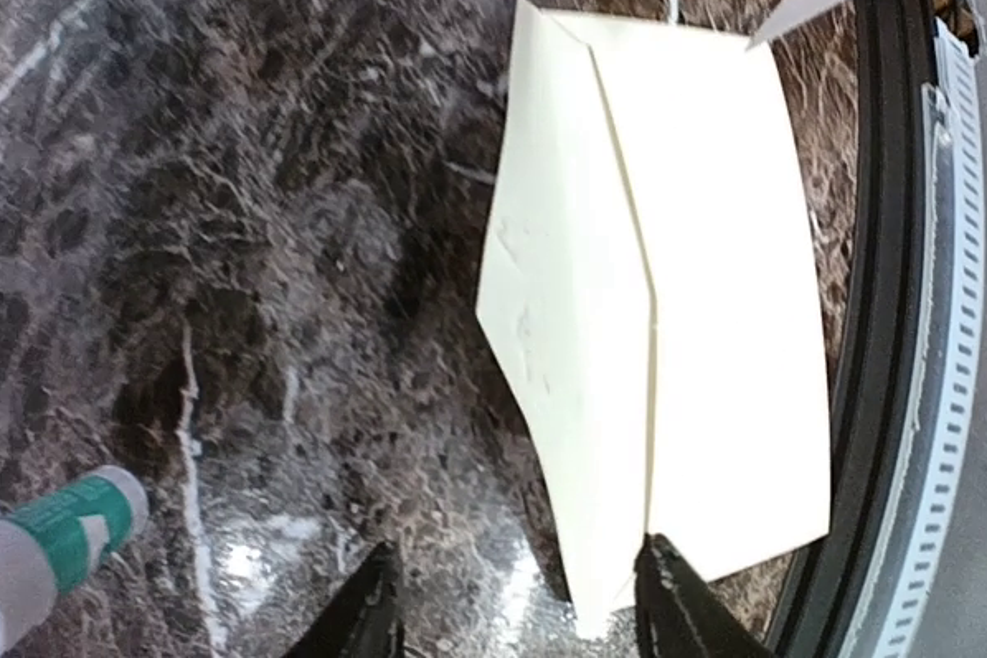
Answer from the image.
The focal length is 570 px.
Suppose the small white-capped green tube @ (55, 538) gets flicked horizontally so it leaves the picture as soon as possible. Does it go right or left? Left
Splitting the photo down the middle, which half would be safe to throw away if the envelope @ (649, 302) is needed, left or right? Left
Is there more horizontal room between the small white-capped green tube @ (55, 538) and the left edge of the photo than between it and the right edge? No
